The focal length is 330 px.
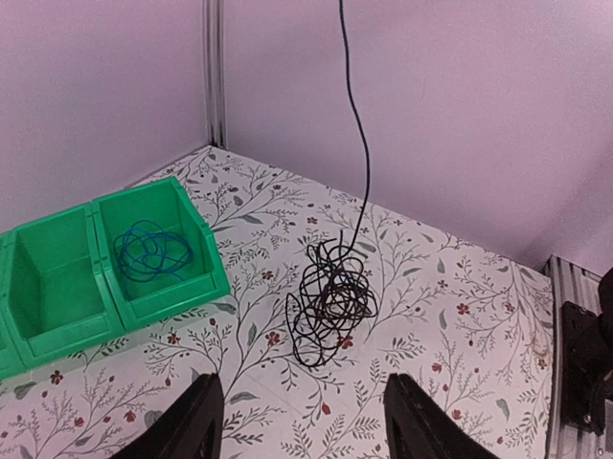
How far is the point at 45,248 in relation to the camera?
33.7 cm

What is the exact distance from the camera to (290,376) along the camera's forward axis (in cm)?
29.3

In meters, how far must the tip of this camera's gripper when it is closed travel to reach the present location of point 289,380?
0.22

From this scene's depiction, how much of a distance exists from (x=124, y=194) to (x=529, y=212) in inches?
23.92

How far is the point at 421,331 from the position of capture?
34.1 cm

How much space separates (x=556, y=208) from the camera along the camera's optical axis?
1.384 ft

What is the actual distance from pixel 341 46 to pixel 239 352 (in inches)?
18.68

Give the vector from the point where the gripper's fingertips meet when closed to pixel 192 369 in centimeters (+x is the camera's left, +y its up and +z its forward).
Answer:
(11.0, -9.0, 19.4)

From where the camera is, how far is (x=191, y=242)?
0.41 m

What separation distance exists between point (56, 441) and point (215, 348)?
19.7cm

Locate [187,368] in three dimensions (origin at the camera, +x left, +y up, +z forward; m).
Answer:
(0.115, -0.142, 0.288)

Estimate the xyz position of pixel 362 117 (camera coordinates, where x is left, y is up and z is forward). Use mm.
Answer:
(-101, 184, 531)

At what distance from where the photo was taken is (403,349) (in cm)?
32.2

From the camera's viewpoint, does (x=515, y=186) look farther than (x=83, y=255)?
Yes

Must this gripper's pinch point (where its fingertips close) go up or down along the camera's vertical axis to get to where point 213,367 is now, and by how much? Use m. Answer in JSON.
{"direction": "down", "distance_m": 0.089}

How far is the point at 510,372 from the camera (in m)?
0.29

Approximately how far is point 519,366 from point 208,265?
14.99 inches

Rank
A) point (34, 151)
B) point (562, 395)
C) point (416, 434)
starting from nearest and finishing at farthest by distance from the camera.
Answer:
point (416, 434), point (562, 395), point (34, 151)

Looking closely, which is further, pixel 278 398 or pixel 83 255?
pixel 83 255

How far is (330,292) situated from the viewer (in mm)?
370

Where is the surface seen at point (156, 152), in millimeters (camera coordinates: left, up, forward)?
(293, 145, 597)

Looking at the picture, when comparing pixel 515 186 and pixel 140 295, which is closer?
pixel 140 295

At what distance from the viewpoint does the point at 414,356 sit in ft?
1.03

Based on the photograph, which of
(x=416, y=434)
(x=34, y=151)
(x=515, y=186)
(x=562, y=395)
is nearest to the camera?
(x=416, y=434)

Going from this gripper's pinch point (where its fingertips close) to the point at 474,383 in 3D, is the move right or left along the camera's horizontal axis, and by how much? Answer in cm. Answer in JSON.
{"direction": "right", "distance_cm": 18.1}

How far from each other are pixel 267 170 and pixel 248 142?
0.441 feet

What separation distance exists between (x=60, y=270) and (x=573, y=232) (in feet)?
2.59
